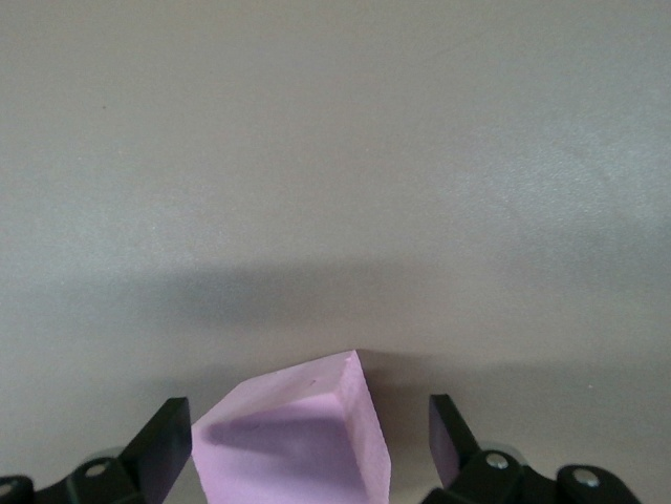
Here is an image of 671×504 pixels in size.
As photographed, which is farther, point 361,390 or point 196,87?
point 196,87

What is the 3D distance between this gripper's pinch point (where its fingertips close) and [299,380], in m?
0.011

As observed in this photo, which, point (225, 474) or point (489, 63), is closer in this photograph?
point (225, 474)

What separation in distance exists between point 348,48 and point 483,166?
86 millimetres

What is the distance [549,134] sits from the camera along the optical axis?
182 millimetres

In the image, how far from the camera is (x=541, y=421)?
0.187 m

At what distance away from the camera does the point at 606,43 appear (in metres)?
0.177

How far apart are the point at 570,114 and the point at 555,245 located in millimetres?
59

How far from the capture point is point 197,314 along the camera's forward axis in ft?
0.701

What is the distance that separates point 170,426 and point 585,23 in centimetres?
23.3

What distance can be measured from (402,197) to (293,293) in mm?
71

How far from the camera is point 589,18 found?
0.178 metres

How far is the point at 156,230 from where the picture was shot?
8.50 inches

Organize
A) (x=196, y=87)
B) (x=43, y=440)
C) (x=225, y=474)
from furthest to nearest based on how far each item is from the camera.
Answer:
(x=43, y=440), (x=196, y=87), (x=225, y=474)

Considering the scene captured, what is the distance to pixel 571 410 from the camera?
184 millimetres

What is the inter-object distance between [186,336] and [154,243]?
53 millimetres

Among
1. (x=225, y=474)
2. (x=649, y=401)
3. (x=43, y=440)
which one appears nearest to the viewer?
(x=225, y=474)

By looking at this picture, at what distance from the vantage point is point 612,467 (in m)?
0.183

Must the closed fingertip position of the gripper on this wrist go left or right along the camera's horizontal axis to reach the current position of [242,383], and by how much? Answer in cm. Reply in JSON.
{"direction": "left", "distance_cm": 3.8}

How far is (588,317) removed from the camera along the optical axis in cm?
18.2

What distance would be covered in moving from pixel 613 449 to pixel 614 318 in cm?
6.0

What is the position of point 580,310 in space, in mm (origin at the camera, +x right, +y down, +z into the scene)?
(110, 26, 182)

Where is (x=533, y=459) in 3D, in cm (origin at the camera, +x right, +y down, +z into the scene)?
(9.1, 9.6, 18.8)

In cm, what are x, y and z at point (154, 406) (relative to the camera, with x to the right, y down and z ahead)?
(-10.0, 8.4, 22.1)

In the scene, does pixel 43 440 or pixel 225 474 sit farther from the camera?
pixel 43 440

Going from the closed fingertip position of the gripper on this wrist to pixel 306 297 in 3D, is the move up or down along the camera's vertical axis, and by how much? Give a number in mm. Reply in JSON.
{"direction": "up", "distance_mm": 38}

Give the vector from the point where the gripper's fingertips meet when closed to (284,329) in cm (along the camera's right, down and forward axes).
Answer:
(-1.6, -2.2, 4.2)
